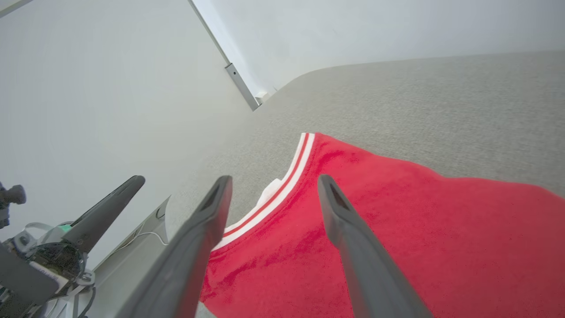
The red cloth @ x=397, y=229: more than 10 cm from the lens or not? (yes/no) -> Yes
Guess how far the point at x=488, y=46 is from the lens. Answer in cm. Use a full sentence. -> The range from the camera to the point at x=488, y=46 is 37.5 cm.
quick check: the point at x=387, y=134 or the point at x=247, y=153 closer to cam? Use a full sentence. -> In this photo, of the point at x=387, y=134 and the point at x=247, y=153, the one closer to the camera is the point at x=387, y=134.
